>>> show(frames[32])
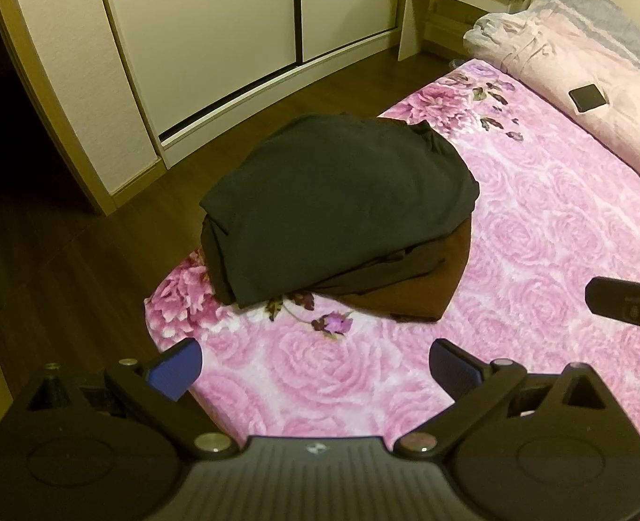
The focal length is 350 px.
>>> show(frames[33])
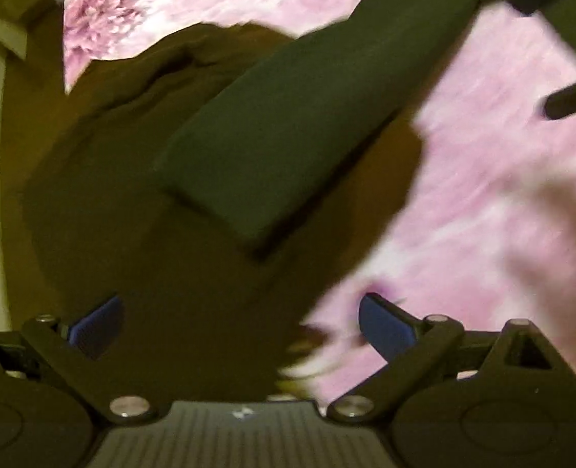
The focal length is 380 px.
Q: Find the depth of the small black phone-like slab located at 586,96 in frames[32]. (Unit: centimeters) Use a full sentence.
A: As far as I can tell, the small black phone-like slab located at 586,96 in frames[32] is 69.2 centimeters from the camera.
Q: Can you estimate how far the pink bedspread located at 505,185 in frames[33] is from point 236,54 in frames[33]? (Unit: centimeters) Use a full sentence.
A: Going straight from point 236,54 in frames[33] to the pink bedspread located at 505,185 in frames[33] covers 27.1 centimeters.
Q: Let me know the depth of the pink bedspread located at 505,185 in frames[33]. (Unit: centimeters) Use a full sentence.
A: The distance from the camera to the pink bedspread located at 505,185 in frames[33] is 26.8 centimeters.
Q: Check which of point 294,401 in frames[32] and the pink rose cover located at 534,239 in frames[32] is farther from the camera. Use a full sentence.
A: For point 294,401 in frames[32] versus the pink rose cover located at 534,239 in frames[32], the deeper object is the pink rose cover located at 534,239 in frames[32].
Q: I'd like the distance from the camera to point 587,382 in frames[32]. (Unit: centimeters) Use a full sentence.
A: As far as I can tell, point 587,382 in frames[32] is 7.0 centimeters from the camera.
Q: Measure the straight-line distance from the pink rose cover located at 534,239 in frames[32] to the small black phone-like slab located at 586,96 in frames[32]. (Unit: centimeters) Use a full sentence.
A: Measured point to point, the pink rose cover located at 534,239 in frames[32] and the small black phone-like slab located at 586,96 in frames[32] are 60.7 centimeters apart.
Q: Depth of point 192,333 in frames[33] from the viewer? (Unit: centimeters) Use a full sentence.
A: Point 192,333 in frames[33] appears at a camera distance of 25.3 centimeters.
